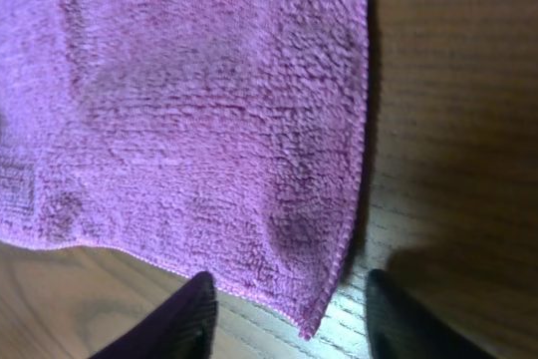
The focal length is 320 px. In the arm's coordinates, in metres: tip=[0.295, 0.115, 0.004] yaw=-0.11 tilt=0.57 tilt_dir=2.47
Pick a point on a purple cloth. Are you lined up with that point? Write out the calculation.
Purple cloth: pixel (167, 118)
Spot straight below the gripper: (304, 279)
Error right in the image ≈ -0.052 m
Error up in the image ≈ 0.053 m
Image right, in the arm's axes = (cos(yaw), sin(yaw)) = (cos(-0.11), sin(-0.11)) = (0.994, -0.110)
Image up, in the arm's axes = (-sin(yaw), cos(yaw)) = (0.110, 0.994)
Move = error right · image right + error up · image up = -0.052 · (0.994, -0.110) + 0.053 · (0.110, 0.994) = (-0.046, 0.058) m
New position = tip + move = (0.295, 0.115) + (-0.046, 0.058) = (0.249, 0.173) m
Length of the move = √((-0.046)² + 0.058²) = 0.074 m
Lined up (within 0.02 m)? 0.074 ≥ 0.02, so no
